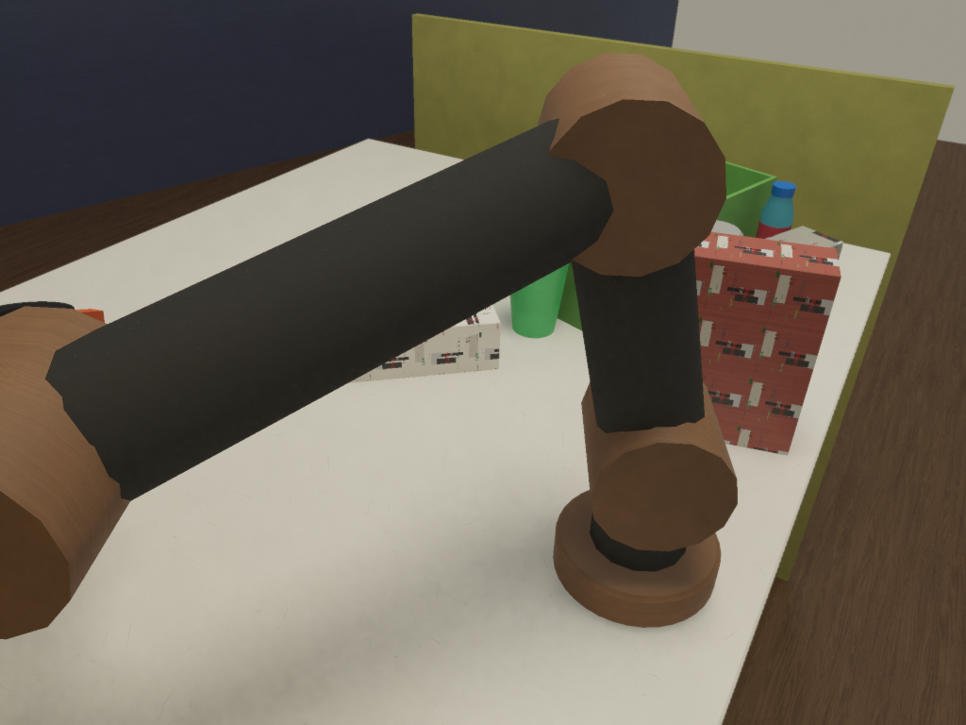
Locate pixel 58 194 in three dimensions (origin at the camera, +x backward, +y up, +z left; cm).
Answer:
(-348.2, 73.5, 186.4)

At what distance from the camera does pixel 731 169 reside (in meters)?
1.180

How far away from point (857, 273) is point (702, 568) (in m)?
0.710

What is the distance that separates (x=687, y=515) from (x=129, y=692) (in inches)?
16.30

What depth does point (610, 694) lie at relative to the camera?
1.866ft

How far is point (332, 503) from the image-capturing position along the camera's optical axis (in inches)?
28.59

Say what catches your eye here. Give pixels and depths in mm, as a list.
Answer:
- box (761, 331): 737 mm

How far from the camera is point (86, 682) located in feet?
1.861

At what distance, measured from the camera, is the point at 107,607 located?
62.2 centimetres

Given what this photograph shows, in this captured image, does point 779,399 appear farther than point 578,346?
No

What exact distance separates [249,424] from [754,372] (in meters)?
0.534

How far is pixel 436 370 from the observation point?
35.52 inches

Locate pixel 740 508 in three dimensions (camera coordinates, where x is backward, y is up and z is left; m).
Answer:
(-0.734, -0.135, -0.238)

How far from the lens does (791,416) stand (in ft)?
2.540

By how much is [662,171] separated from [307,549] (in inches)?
17.26

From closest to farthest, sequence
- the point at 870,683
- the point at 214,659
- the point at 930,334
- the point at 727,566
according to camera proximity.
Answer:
1. the point at 214,659
2. the point at 727,566
3. the point at 870,683
4. the point at 930,334

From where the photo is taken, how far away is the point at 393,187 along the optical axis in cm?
139.8

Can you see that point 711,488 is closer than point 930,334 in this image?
Yes
